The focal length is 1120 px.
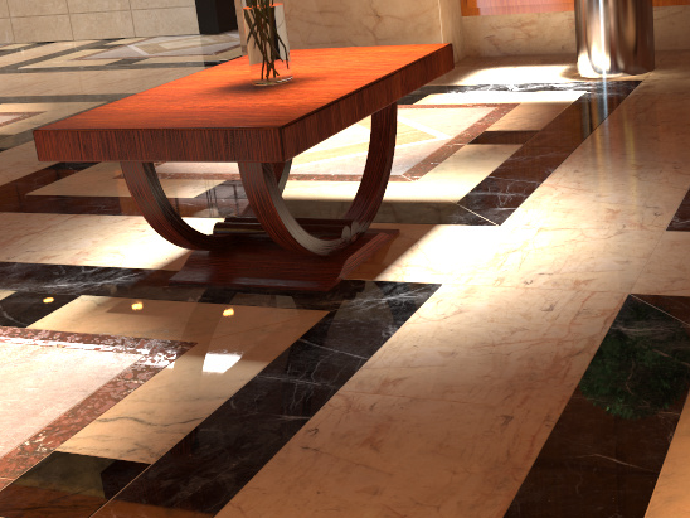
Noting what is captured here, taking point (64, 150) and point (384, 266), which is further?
point (384, 266)

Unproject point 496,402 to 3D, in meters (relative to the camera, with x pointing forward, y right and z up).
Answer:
(2.30, 0.31, -0.30)

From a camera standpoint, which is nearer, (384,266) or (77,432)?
(77,432)

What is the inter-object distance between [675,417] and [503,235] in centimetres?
126

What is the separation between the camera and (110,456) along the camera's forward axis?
7.49 feet

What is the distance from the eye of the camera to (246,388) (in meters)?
2.51

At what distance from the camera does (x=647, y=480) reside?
1.95 metres

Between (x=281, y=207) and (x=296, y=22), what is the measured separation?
13.0 ft

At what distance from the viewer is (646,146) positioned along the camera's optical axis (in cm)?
414

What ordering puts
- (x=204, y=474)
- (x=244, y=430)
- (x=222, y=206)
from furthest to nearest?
1. (x=222, y=206)
2. (x=244, y=430)
3. (x=204, y=474)

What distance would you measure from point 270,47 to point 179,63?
4.77 m

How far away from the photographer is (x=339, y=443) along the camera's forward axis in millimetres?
2221

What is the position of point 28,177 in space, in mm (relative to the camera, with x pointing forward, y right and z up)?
(4822, -1353, 352)

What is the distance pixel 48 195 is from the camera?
4.46 m

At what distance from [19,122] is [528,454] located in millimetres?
4693

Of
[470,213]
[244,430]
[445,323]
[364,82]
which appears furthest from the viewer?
[470,213]

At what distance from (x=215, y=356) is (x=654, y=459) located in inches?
44.2

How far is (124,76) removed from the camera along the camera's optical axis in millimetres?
7402

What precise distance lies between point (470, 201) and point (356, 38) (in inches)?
118

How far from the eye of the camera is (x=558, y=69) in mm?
5873

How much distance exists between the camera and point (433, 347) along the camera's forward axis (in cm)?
261

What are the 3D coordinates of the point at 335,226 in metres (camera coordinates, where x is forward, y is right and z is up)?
(3.23, -0.03, 0.10)

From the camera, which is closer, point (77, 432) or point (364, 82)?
point (77, 432)
